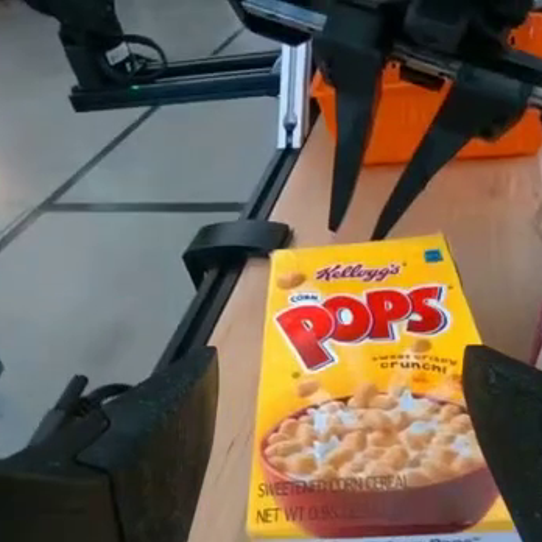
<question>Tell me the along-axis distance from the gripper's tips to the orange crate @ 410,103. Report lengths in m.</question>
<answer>About 0.226 m along the axis.</answer>
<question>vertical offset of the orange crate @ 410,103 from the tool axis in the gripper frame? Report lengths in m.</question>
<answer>It's 0.049 m up in the gripper's frame.</answer>
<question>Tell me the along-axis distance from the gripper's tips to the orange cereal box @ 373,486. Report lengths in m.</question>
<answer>About 0.005 m along the axis.</answer>
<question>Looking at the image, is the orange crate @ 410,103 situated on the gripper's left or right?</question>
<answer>Right, no doubt.</answer>
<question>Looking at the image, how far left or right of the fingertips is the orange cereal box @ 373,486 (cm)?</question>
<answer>From here, 1.0 cm to the right.</answer>
